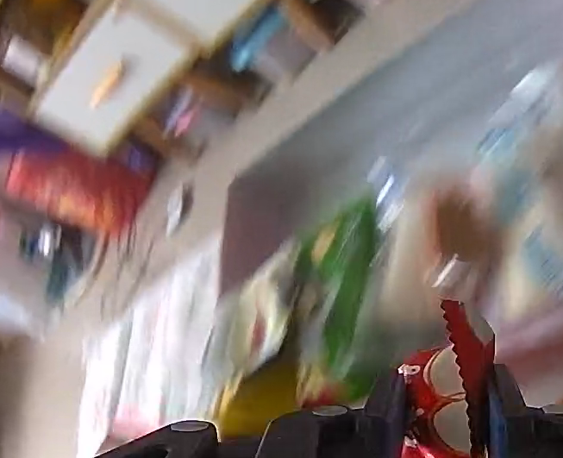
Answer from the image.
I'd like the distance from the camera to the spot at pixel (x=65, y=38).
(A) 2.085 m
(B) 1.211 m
(B)

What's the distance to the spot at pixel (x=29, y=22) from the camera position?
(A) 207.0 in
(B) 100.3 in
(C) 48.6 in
(C)

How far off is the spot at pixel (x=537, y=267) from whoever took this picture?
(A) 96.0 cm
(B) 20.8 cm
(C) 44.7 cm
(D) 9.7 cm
(B)

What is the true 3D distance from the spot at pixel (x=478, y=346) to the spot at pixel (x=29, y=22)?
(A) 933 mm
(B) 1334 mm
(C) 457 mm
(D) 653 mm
(B)

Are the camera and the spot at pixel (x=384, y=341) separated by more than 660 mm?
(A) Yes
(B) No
(B)

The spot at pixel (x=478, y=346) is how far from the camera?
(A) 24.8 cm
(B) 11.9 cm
(B)

